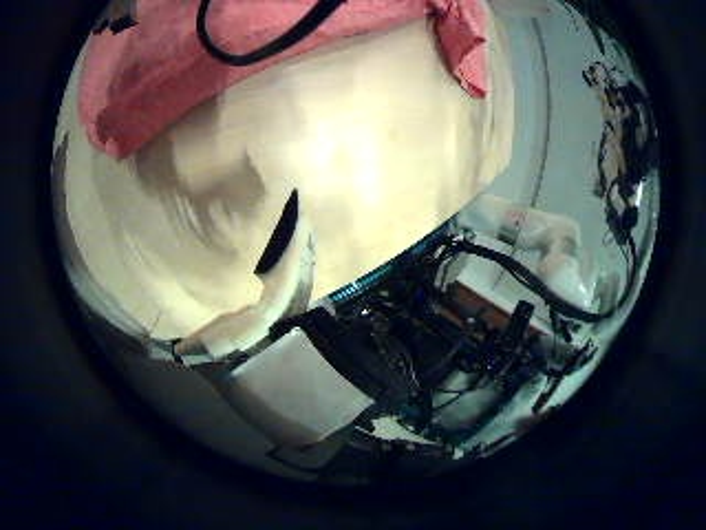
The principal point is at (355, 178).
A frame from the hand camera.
Query: what depth is the point at [261, 80] at
Use centimeters.
Result: 8.5
Query: which is deeper the point at [265, 89] or the point at [351, 224]
Result: point at [351, 224]
Query: What's the range from the camera to the point at [389, 270] in centimeters?
Result: 29.8
Query: please estimate depth for the point at [347, 235]
Use centimeters.
Result: 15.3
Query: At what distance from the camera does the point at [241, 138] appear in centimeters?
Result: 8.9
Query: distance between the point at [265, 89] and the point at [351, 224] in centimeters?
Result: 12.8
Query: I need to know: is the point at [243, 100] over 6 cm from the camera?
Result: Yes
